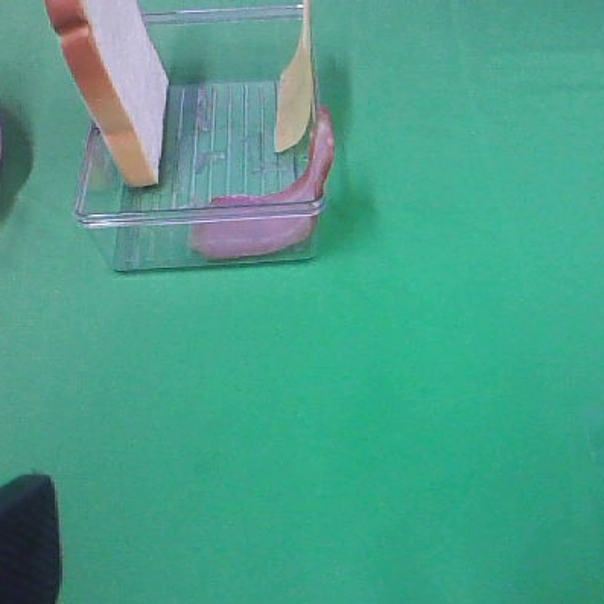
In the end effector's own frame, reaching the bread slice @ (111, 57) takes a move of 4.7 inches to the left, 2.6 inches up and 13.6 inches forward.
